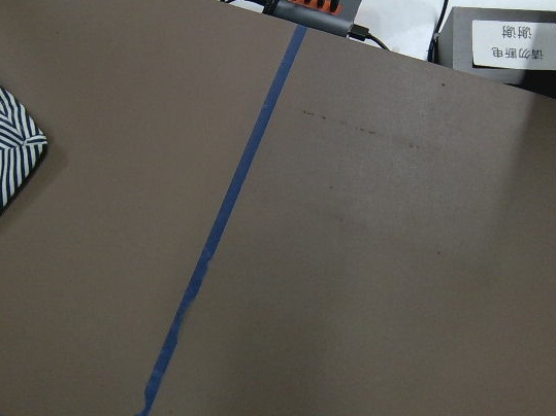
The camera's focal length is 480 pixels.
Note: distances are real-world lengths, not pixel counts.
1. Let me check the distance from the spot at x=533, y=318 to the spot at x=544, y=5. Roughly is fine.
366 millimeters
2. How far is it from the spot at x=56, y=291 over to the spot at x=206, y=267? Roughly is fine.
125 millimeters
3. What's the 3D distance the spot at x=252, y=100 to the spot at x=482, y=23? Roughly is fine.
240 millimeters
4. Can you tell how far the spot at x=206, y=267 is from the camera? Roughly is fine.
390 millimeters
5. Give me the difference in range between the spot at x=544, y=5 and the spot at x=252, y=100, the first being farther. Roughly is fine.
110 millimeters
6. For the spot at x=482, y=23 and the spot at x=533, y=318, which is farther from the camera?
the spot at x=482, y=23
7. What's the depth of the spot at x=206, y=122 in this frame? Roughly is fine.
417 millimeters
8. If I'm looking through this camera, how far away is the spot at x=56, y=291? Roughly is fine.
392 millimeters
